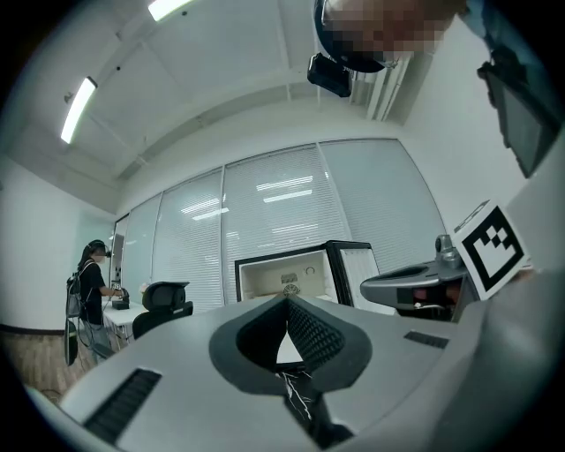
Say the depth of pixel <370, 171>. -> 115.7 centimeters
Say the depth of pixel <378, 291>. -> 13.1 centimeters
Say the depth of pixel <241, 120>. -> 162.6 centimeters
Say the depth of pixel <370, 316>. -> 6.4 centimeters
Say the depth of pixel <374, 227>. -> 101.3 centimeters
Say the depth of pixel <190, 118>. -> 139.7 centimeters
